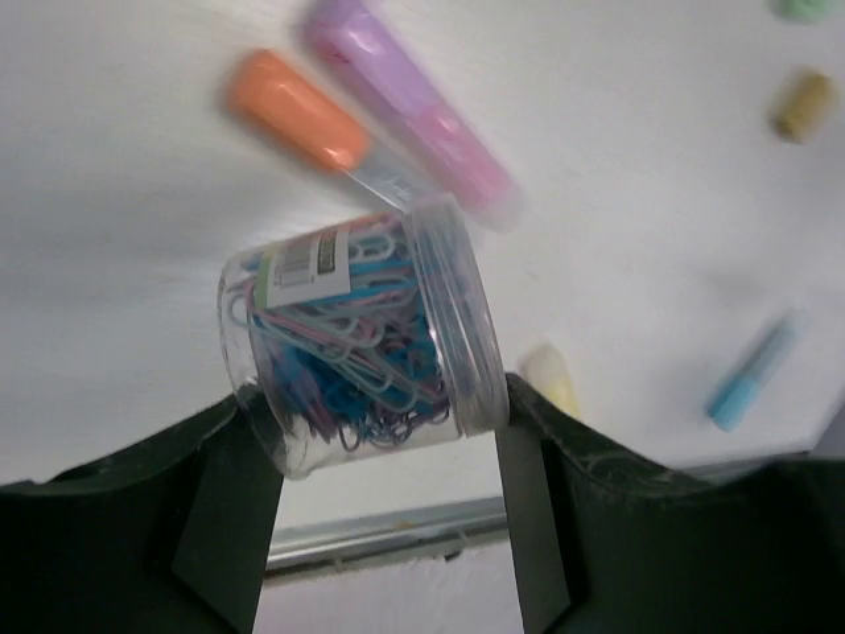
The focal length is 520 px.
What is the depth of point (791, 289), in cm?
41.7
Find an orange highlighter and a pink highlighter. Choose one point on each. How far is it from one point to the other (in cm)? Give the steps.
Orange highlighter: at (271, 95), depth ~ 16.2 cm
Pink highlighter: at (347, 36), depth ~ 16.4 cm
Offset in the image plane ~ 3.1 cm
Depth offset = 16.4 - 16.2 = 0.2 cm
Total distance = sqrt(offset in the image plane**2 + depth offset**2) = sqrt(3.1**2 + 0.2**2) = 3.1 cm
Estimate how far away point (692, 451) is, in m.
0.463
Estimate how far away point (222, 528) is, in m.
0.091
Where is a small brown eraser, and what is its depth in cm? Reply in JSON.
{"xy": [811, 99], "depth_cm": 30.0}
